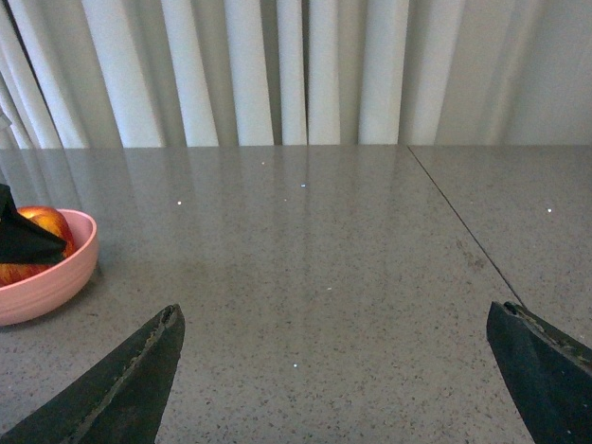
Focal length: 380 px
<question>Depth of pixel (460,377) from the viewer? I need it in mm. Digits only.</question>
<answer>268</answer>
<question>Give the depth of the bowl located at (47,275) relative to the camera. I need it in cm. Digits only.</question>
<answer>29.2</answer>
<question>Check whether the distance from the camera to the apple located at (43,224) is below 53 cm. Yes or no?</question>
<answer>yes</answer>
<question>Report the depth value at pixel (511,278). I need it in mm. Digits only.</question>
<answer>367</answer>
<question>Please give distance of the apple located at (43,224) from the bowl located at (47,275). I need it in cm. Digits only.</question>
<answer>7.5</answer>
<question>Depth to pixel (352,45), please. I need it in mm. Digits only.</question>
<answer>663</answer>
